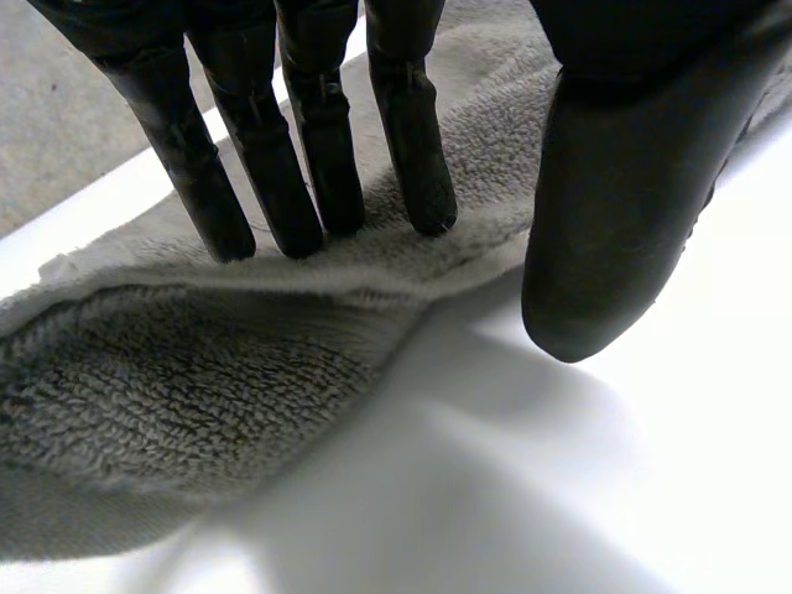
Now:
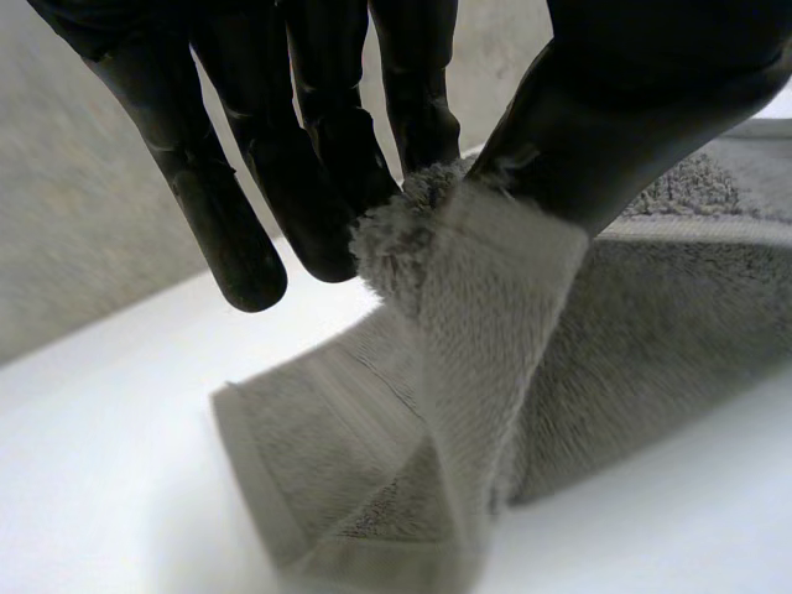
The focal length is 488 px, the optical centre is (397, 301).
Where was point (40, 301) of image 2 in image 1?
out of view
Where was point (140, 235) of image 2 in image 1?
[32, 126]
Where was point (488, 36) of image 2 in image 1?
out of view
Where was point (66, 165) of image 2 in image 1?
out of view
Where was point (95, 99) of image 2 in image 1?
out of view
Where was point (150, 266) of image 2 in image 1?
[56, 163]
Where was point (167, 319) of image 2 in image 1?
[83, 215]
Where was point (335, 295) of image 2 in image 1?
hidden
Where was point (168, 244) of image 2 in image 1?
[71, 134]
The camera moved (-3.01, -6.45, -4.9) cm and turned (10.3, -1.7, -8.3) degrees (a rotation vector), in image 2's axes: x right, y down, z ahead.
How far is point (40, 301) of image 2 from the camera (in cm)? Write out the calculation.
In image 1: out of view, so can't triangulate
Depth by eye ≈ 57.9 cm
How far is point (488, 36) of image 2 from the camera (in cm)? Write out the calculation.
In image 1: out of view, so can't triangulate
Depth by eye ≈ 84.8 cm
